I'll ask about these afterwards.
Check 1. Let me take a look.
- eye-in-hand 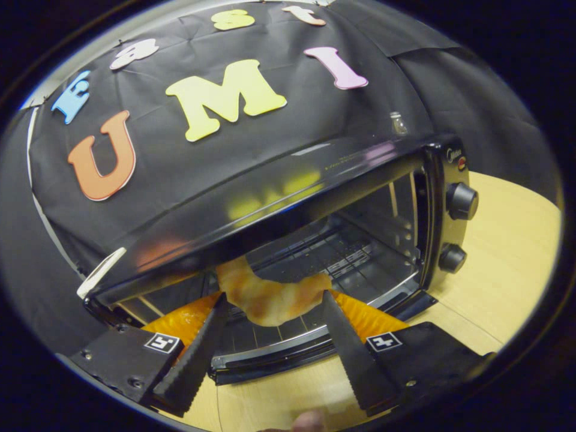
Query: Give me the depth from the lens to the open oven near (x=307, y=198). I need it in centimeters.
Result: 9.0 cm
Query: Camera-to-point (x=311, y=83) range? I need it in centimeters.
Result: 52.3 cm
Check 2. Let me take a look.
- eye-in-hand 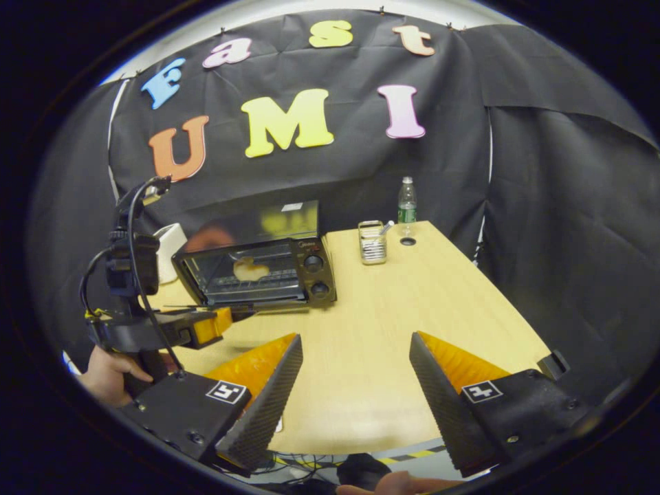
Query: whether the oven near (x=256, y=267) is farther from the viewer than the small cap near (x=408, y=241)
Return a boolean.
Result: false
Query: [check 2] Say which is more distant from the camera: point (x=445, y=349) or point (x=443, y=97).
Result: point (x=443, y=97)
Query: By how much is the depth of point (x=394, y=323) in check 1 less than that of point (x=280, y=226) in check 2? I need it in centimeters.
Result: 37.0 cm
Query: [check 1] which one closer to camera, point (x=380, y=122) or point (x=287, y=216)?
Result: point (x=287, y=216)
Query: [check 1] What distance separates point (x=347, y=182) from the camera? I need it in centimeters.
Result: 9.3 cm
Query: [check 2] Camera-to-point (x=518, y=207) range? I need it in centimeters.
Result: 67.2 cm
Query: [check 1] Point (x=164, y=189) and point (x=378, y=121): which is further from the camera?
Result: point (x=378, y=121)
